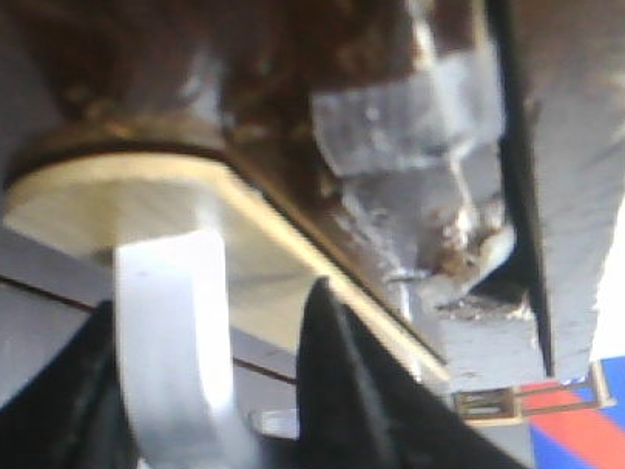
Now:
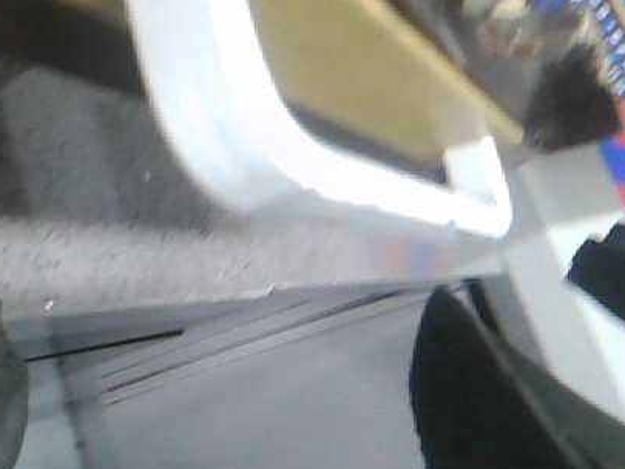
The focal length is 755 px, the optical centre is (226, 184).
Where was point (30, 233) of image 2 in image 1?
out of view
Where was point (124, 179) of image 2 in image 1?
out of view
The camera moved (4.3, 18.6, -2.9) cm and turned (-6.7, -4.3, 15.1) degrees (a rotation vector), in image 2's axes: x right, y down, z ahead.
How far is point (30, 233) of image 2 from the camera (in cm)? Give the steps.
Same point in image 1: out of view, so can't triangulate
Depth ≈ 25.8 cm
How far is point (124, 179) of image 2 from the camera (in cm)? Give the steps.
Same point in image 1: out of view, so can't triangulate
Depth ≈ 31.9 cm
